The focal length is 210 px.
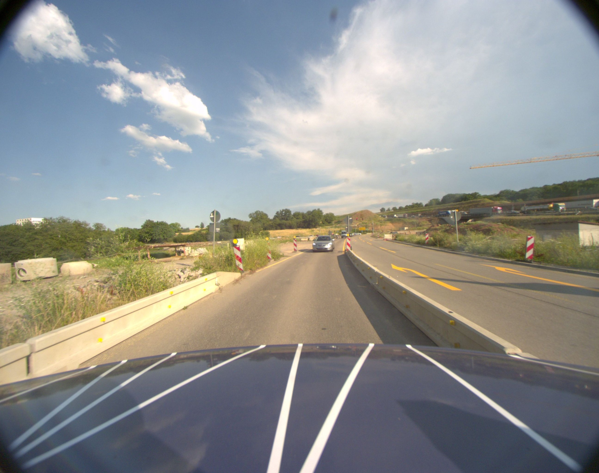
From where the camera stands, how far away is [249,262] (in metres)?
9.78

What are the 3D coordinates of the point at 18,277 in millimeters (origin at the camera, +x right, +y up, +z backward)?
(-13387, -1822, -9973)

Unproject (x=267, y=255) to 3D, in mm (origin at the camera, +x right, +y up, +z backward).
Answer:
(-1999, -979, -12470)

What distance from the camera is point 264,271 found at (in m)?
10.1

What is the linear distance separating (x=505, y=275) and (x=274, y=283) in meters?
8.44

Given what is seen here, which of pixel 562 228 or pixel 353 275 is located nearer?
pixel 353 275

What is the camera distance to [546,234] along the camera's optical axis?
114 ft

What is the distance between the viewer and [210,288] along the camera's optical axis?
19.3 feet

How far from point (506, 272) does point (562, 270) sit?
194cm

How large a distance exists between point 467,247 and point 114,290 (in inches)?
745

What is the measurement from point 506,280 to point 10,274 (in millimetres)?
20119

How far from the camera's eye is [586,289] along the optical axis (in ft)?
19.2

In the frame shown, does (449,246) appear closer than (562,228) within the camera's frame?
Yes

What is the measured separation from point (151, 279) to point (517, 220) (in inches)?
4176

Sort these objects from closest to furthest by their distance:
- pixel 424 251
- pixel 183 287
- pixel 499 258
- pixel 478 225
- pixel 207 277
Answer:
pixel 183 287 < pixel 207 277 < pixel 499 258 < pixel 424 251 < pixel 478 225

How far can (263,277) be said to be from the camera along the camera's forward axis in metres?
8.62

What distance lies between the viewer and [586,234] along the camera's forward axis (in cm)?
3079

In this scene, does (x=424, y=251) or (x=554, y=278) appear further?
(x=424, y=251)

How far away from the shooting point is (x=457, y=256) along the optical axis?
45.5 ft

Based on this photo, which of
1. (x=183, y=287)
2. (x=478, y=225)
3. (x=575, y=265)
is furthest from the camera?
(x=478, y=225)

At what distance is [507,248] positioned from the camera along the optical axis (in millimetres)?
11137

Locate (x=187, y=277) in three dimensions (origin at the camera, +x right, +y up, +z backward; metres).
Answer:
(-3.42, -1.15, -6.36)

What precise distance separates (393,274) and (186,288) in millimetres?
7364
